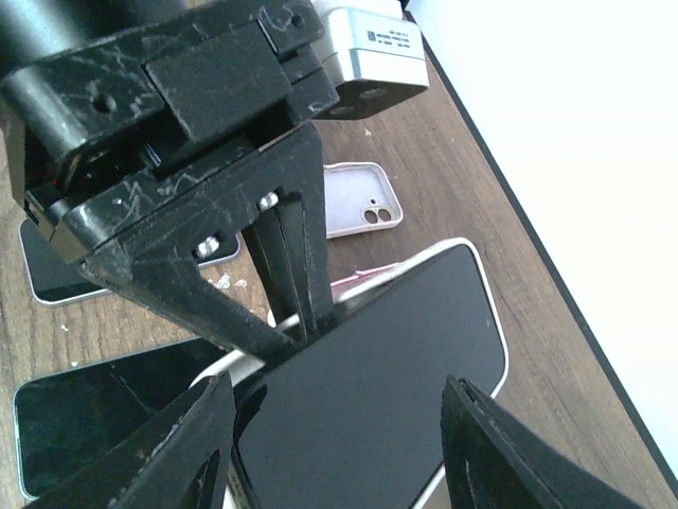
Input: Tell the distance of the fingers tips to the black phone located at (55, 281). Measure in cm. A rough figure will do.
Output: I'd put it at 28 centimeters.
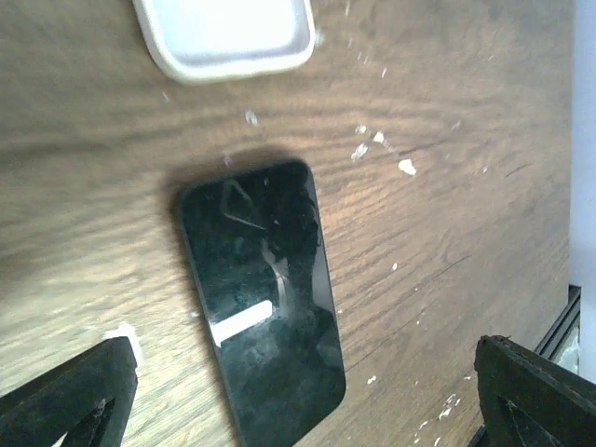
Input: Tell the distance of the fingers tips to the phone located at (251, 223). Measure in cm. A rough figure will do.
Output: I'd put it at 8 centimeters.
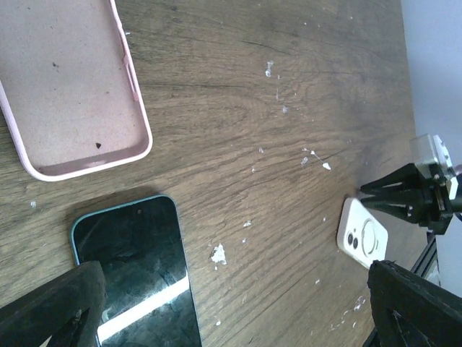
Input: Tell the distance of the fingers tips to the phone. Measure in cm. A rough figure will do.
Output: I'd put it at 11 centimeters.
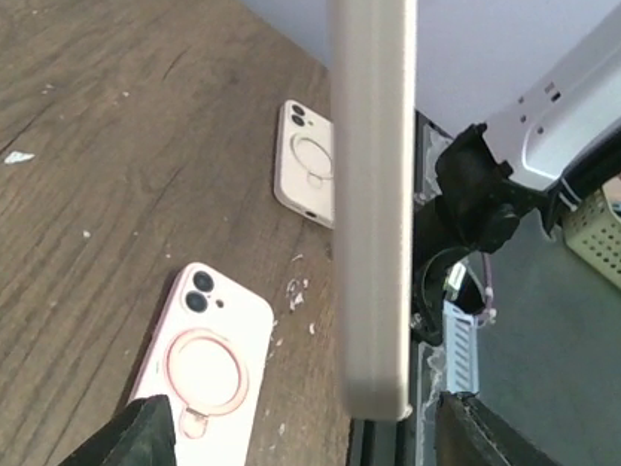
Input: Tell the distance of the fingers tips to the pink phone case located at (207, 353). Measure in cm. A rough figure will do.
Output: I'd put it at 29 centimeters.
